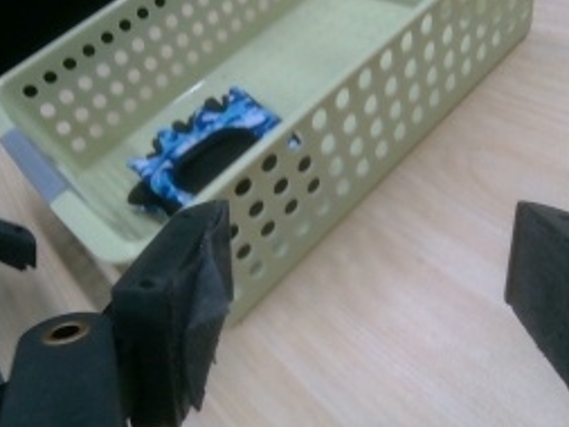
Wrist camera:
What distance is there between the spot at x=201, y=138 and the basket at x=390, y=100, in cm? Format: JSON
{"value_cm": 12.4}
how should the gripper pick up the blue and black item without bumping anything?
come down from above with the fingers clear of the surrounding walls, then close gently on the item.
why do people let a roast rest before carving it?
so it keeps more of its juices
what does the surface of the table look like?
it has a pale, light wood-grain look.
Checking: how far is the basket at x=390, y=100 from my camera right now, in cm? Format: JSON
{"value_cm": 23.5}
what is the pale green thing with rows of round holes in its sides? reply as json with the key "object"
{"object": "basket"}
